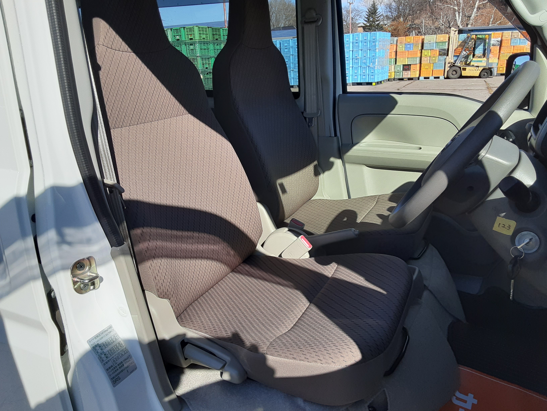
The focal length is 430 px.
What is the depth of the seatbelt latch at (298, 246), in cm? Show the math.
Opposite edges: (282, 257), (305, 237)
Real size ≈ 9.5 cm
Size in pixels = √((305 − 282)² + (257 − 237)²) = 30 px
Depth = focal length × real size ÷ size in pixels = 430 × 9.5 ÷ 30 = 136.2 cm
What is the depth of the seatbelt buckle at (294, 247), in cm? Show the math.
Opposite edges: (282, 257), (305, 237)
Real size ≈ 9.5 cm
Size in pixels = √((305 − 282)² + (257 − 237)²) = 30 px
Depth = focal length × real size ÷ size in pixels = 430 × 9.5 ÷ 30 = 136.2 cm
